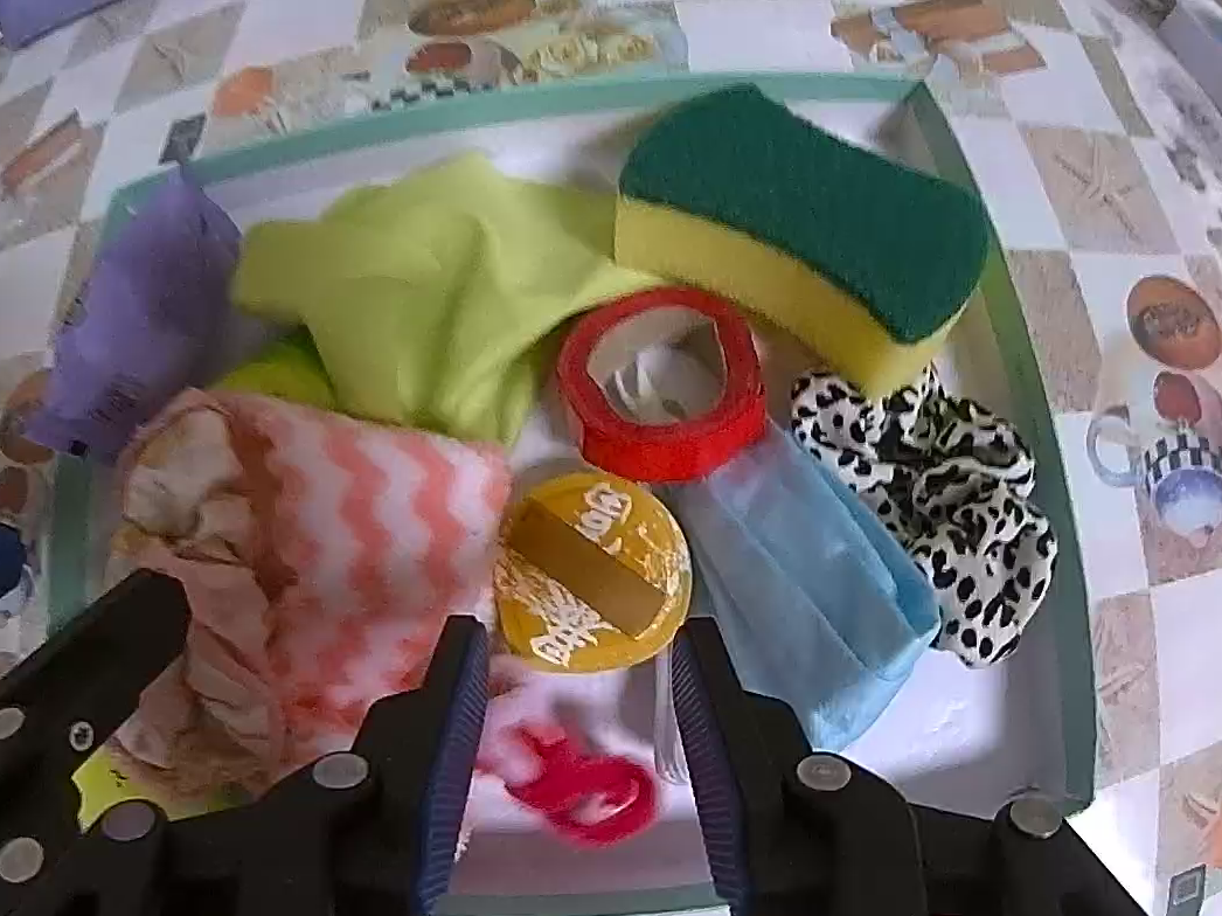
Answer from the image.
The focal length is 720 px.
range to the spotted scrunchie at (939, 470) ... 16.2cm
line length the blue cloth at (823, 606) to the purple packet at (147, 312) ... 19.3cm
the blue cloth at (823, 606) distance to camera ... 13.4cm
straight-line distance the spotted scrunchie at (939, 470) to the red tape roll at (686, 449) ... 6.5cm
